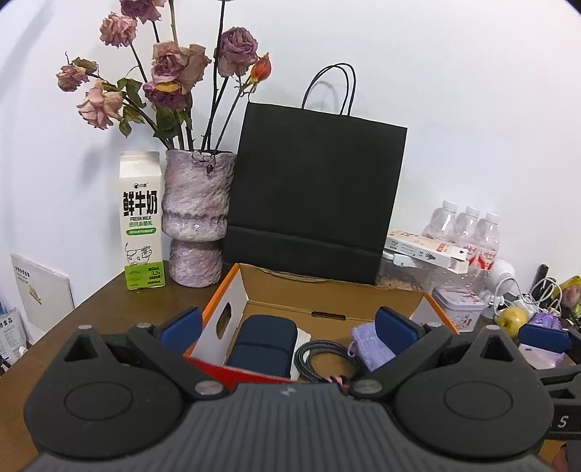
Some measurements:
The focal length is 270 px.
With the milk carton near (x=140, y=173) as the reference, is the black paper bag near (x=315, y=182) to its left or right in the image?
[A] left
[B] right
[B] right
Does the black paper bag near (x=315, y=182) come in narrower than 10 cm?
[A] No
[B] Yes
[A] No
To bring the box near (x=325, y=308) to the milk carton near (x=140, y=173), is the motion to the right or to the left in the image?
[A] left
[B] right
[A] left
